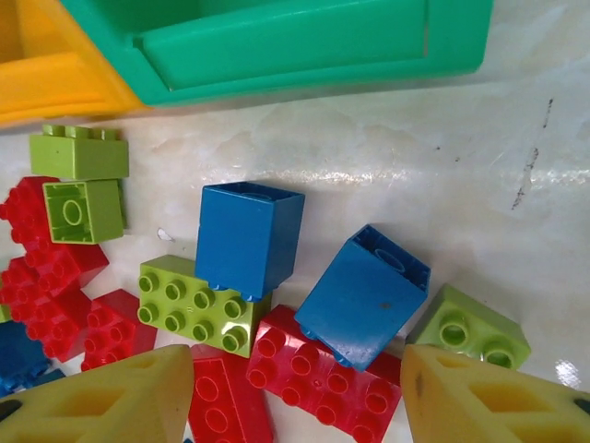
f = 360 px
Explaining to a person looking back at the camera: is the red lego @ (293, 366) on their left or right relative to the lime brick @ (181, 305)? left
Suppose someone at the camera is told the red lego @ (293, 366) is rightward of the lime brick @ (181, 305). Were they told the truth? yes
